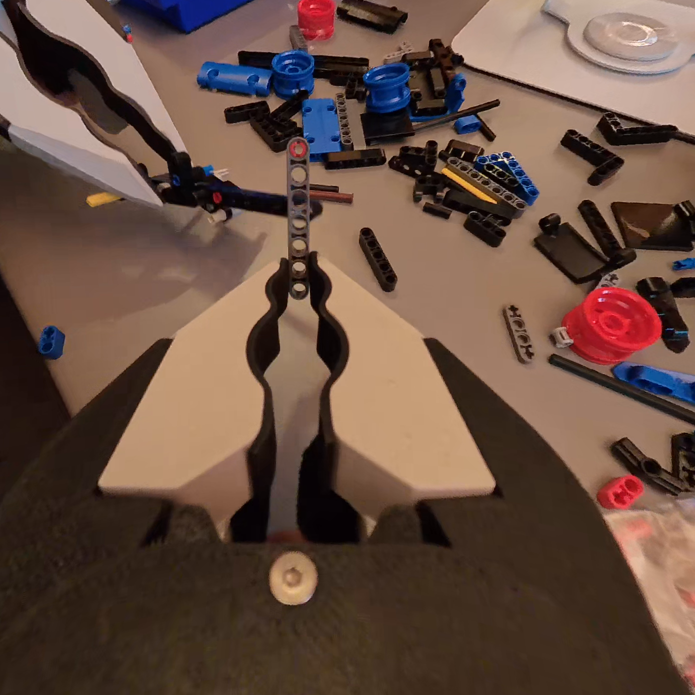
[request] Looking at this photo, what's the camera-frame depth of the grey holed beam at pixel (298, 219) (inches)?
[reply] About 5.6 in
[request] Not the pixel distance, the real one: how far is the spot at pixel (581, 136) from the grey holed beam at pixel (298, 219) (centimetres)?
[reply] About 22.1 cm
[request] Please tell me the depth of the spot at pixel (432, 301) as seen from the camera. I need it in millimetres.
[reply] About 214 mm
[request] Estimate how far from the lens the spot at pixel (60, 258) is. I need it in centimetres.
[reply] About 20.7 cm
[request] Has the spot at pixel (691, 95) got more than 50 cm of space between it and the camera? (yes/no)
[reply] No
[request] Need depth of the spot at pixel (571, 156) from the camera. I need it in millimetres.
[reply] About 265 mm
